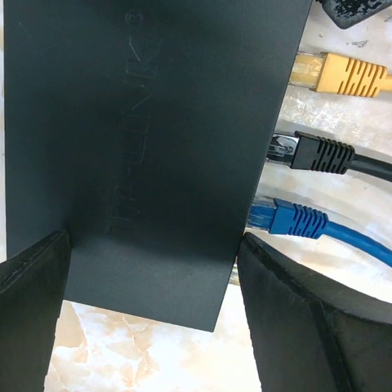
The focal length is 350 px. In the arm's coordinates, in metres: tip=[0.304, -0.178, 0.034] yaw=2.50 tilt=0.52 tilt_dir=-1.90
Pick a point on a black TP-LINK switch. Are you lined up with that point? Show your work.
Black TP-LINK switch: pixel (141, 122)
Going straight down, the gripper lands at: (150, 241)
Error right in the image ≈ -0.002 m
Error up in the image ≈ 0.050 m
Image right, in the arm's axes = (cos(yaw), sin(yaw)) = (cos(2.50), sin(2.50)) = (-0.801, 0.598)
Image up, in the arm's axes = (-sin(yaw), cos(yaw)) = (-0.598, -0.801)
Move = error right * image right + error up * image up = -0.002 * (-0.801, 0.598) + 0.050 * (-0.598, -0.801) = (-0.028, -0.041) m
Target = tip + move = (0.304, -0.178) + (-0.028, -0.041) = (0.276, -0.219) m
Distance to move = sqrt((-0.028)^2 + (-0.041)^2) = 0.050 m
Lined up (within 0.02 m)? 0.050 >= 0.02, so no
